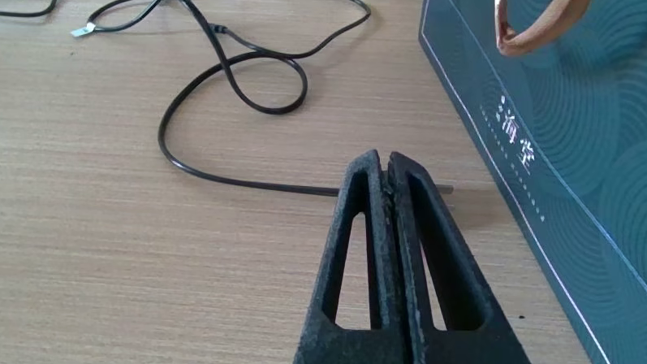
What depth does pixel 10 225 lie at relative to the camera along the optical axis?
0.991 ft

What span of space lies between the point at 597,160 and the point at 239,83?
10.27 inches

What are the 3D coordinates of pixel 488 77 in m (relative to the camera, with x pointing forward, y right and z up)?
(0.313, 0.099, 0.063)

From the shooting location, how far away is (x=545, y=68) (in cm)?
24.6

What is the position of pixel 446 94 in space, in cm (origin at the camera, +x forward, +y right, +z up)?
(38.0, 9.0, 6.4)

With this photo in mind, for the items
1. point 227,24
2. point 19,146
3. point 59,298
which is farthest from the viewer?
point 227,24

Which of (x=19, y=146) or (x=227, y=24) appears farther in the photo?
(x=227, y=24)

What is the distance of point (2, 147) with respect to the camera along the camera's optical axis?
13.71 inches

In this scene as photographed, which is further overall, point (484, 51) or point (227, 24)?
point (227, 24)

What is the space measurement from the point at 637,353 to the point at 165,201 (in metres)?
0.252

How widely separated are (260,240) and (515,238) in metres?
0.144

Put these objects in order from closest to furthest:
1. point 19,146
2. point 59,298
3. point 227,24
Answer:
point 59,298 → point 19,146 → point 227,24

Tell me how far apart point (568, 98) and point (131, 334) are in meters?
0.231

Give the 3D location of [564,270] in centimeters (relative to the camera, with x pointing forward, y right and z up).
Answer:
(25.7, 12.1, -4.4)

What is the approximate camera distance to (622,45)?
0.190 metres

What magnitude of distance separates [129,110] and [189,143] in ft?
0.193

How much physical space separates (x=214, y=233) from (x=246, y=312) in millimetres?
55

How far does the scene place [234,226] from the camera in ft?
0.981

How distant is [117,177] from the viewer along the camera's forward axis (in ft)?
1.072

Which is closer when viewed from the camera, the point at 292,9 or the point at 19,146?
the point at 19,146

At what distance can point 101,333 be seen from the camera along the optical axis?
254mm

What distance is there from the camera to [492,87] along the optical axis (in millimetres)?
310

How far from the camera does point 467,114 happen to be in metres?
0.352
